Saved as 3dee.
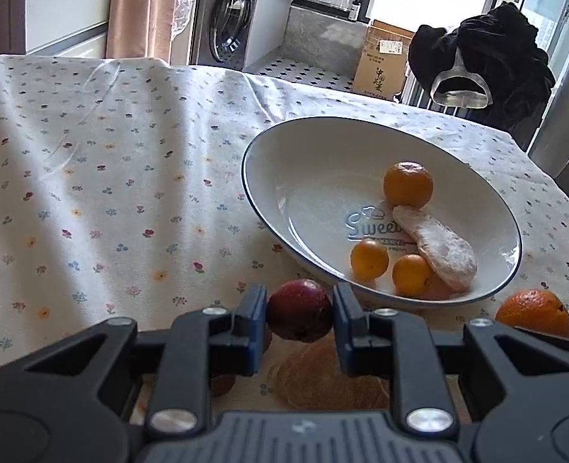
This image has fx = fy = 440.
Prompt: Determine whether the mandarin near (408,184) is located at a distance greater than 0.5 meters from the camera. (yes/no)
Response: no

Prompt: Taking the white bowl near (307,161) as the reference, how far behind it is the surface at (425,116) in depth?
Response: The additional distance from the camera to the surface at (425,116), beyond the white bowl near (307,161), is 0.188 meters.

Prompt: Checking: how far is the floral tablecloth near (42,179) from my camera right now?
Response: The photo places the floral tablecloth near (42,179) at a depth of 0.270 meters.

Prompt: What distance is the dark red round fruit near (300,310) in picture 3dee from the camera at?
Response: Seen from the camera, the dark red round fruit near (300,310) in picture 3dee lies at a depth of 0.136 meters.

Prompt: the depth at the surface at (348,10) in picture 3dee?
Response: From the lens, the surface at (348,10) in picture 3dee is about 2.605 meters away.

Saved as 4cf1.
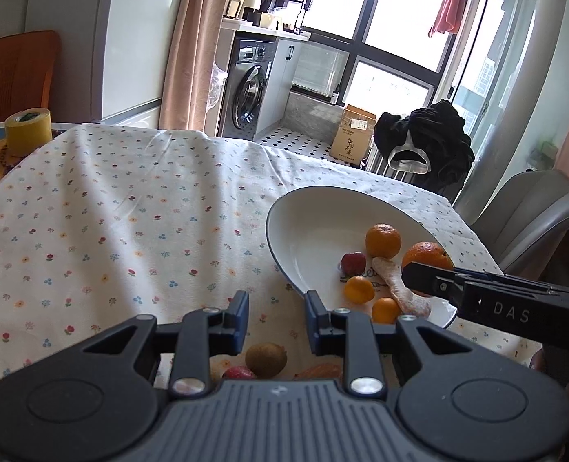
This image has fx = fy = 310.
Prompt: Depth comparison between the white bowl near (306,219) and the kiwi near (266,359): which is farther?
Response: Given the white bowl near (306,219) and the kiwi near (266,359), the farther one from the lens is the white bowl.

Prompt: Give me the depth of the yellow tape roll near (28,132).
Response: The range from the camera to the yellow tape roll near (28,132) is 0.301 meters.

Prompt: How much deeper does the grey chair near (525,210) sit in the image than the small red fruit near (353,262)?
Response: The depth gap between the small red fruit near (353,262) and the farther grey chair near (525,210) is 0.618 meters.

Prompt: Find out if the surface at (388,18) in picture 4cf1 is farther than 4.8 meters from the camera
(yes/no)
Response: no

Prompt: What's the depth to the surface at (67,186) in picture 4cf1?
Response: The distance from the camera to the surface at (67,186) in picture 4cf1 is 0.284 meters.

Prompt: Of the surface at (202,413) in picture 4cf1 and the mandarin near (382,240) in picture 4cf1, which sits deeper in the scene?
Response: Comparing the mandarin near (382,240) in picture 4cf1 and the surface at (202,413) in picture 4cf1, the more distant object is the mandarin near (382,240) in picture 4cf1.

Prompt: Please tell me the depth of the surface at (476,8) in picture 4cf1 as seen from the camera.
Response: From the lens, the surface at (476,8) in picture 4cf1 is about 1.354 meters away.

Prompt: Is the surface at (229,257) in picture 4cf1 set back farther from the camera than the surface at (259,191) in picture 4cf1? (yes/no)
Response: no

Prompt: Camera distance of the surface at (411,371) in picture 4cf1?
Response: Seen from the camera, the surface at (411,371) in picture 4cf1 lies at a depth of 0.071 meters.

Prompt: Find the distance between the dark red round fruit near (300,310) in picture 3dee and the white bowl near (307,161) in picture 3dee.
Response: The dark red round fruit near (300,310) in picture 3dee and the white bowl near (307,161) in picture 3dee sit about 0.223 meters from each other.

